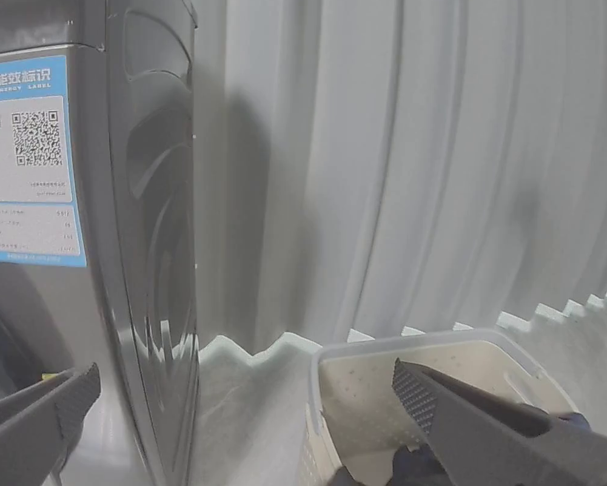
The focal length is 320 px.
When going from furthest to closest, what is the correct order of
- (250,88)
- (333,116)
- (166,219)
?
(333,116) → (250,88) → (166,219)

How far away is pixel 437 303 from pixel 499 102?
61.3 centimetres

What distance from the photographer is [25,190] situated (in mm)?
120

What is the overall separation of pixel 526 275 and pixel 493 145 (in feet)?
1.898

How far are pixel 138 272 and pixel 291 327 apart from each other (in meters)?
0.799

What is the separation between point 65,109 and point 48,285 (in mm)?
103

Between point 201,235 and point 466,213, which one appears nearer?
point 201,235

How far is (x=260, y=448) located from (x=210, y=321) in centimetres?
35.6

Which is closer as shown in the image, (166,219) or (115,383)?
(115,383)

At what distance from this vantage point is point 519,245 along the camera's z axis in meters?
0.946

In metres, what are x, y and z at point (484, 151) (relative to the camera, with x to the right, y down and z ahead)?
(0.501, -0.234, 0.801)

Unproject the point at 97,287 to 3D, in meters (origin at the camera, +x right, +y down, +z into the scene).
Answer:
(-0.114, 0.028, 0.154)

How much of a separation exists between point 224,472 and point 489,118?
105.2 cm

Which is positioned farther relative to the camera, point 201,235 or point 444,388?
point 201,235

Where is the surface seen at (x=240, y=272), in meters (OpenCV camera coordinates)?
(-0.158, 0.076, 0.794)

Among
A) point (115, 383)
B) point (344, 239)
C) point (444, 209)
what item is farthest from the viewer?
point (444, 209)

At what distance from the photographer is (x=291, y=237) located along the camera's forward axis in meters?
0.791

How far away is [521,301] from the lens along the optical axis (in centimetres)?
112.9

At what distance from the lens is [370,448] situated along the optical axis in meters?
0.645

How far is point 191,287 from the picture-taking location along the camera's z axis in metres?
0.517

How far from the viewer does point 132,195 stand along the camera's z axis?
19.2cm

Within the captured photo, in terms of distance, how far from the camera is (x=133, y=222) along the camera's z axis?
0.198 m

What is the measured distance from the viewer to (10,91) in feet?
0.319
